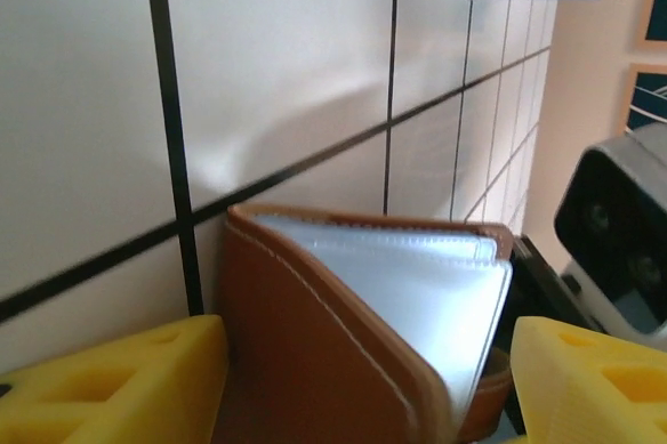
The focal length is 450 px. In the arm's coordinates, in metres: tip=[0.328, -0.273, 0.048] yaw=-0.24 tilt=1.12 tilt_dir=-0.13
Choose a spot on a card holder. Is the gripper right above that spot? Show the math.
Card holder: at (331, 352)
Spot straight below the gripper: (231, 289)
Offset right in the image ≈ -0.014 m (measured parallel to the ground, though from here the point appears right of the landing spot)
Offset up in the image ≈ 0.008 m (measured parallel to the ground, though from here the point appears below the landing spot)
Image right, in the arm's axes = (cos(yaw), sin(yaw)) = (cos(-0.24), sin(-0.24)) = (0.971, -0.238)
Image up, in the arm's axes = (-sin(yaw), cos(yaw)) = (0.238, 0.971)
Move = offset right * image right + offset up * image up = -0.014 * (0.971, -0.238) + 0.008 * (0.238, 0.971) = (-0.012, 0.011) m
Goal = tip + move = (0.328, -0.273) + (-0.012, 0.011) = (0.316, -0.262) m
Distance to move = sqrt((-0.012)^2 + 0.011^2) = 0.016 m
Lined up (within 0.02 m)? 0.016 < 0.02, so yes
